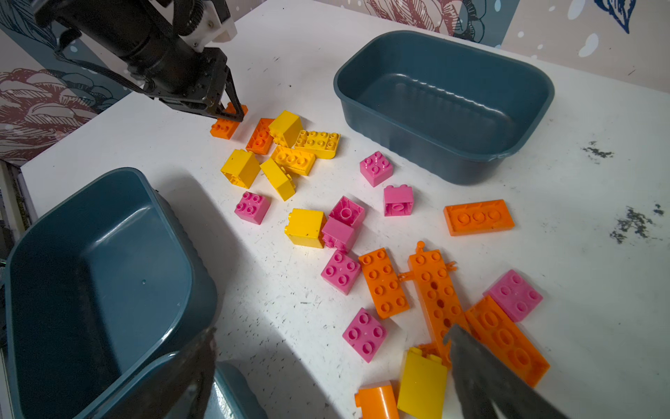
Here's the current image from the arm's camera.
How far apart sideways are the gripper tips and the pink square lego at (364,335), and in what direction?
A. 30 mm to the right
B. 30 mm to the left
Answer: A.
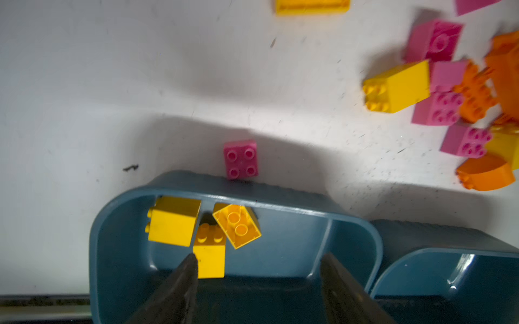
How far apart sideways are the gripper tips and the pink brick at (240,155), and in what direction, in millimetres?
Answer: 15 mm to the left.
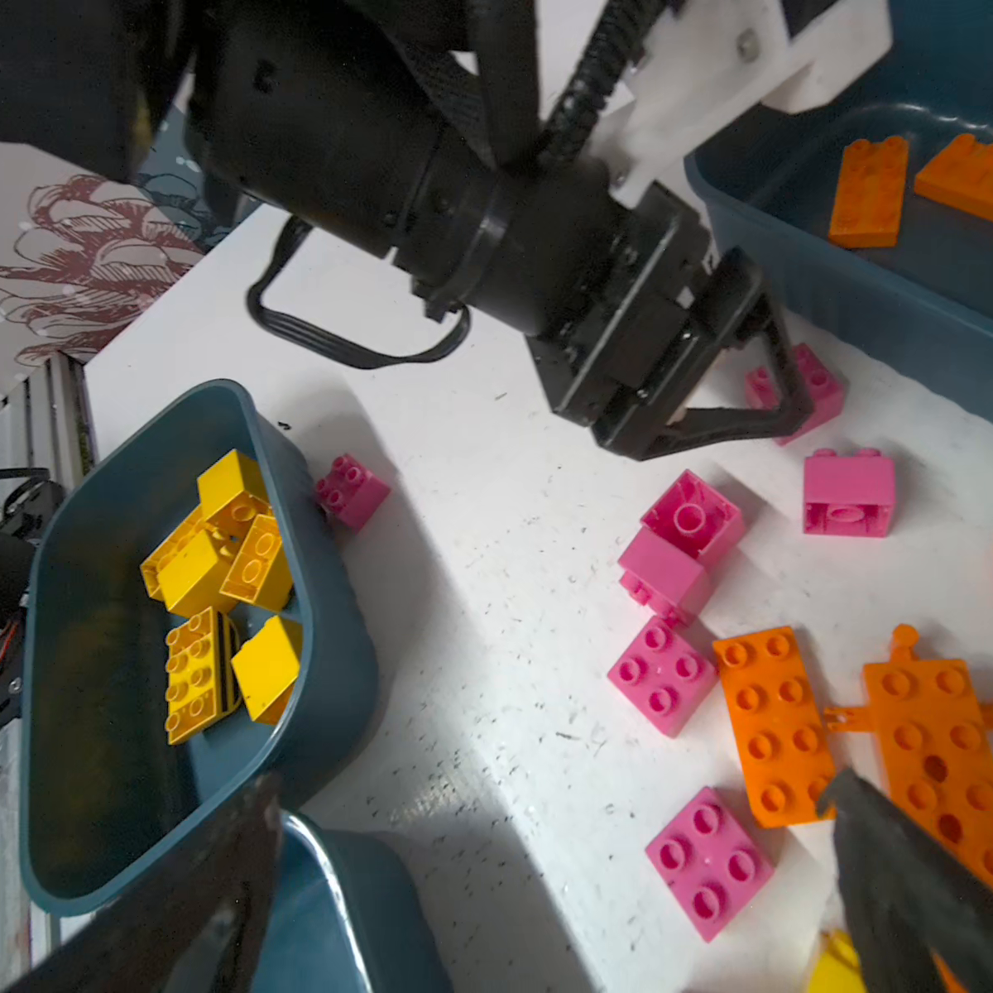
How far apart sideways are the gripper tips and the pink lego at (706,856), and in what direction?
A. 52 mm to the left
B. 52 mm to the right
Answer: B.
